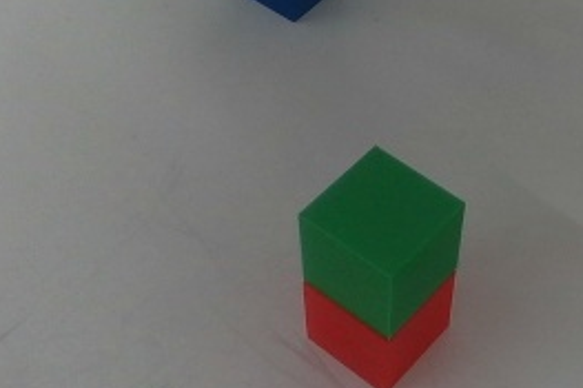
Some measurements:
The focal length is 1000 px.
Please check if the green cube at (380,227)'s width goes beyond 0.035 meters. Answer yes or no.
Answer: Yes.
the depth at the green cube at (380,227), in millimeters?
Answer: Roughly 403 millimeters.
